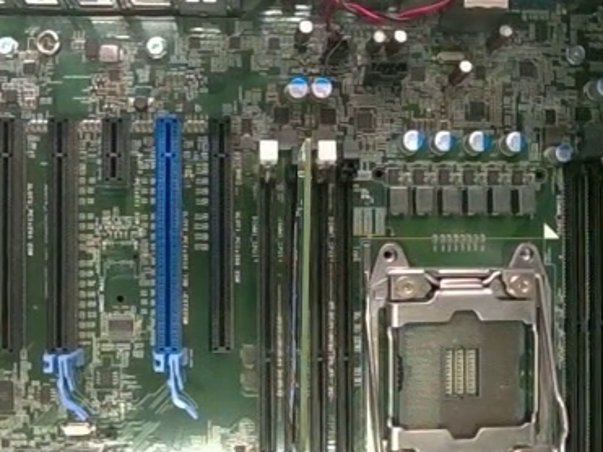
From the camera, how far is the socket @ (460,368)? Answer: 258 mm
Estimate how far from the lens the ram @ (308,312) is. Answer: 254 mm
I want to know how far pixel (85,73) is from the camera. Answer: 250 mm
what is distance of pixel (527,132) to the camera Answer: 267 mm
